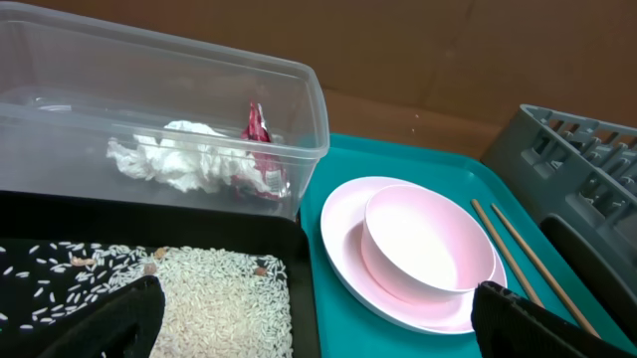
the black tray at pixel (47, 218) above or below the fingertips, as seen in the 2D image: above
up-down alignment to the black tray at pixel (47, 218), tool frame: 5.6cm down
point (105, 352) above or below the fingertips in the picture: below
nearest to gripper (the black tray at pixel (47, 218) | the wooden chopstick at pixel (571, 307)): the black tray
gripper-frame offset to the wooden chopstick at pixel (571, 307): 25.4cm right / 18.5cm down / 16.2cm forward
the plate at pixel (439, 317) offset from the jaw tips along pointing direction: 12.3cm
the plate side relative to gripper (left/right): right
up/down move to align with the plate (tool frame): 15.3cm down
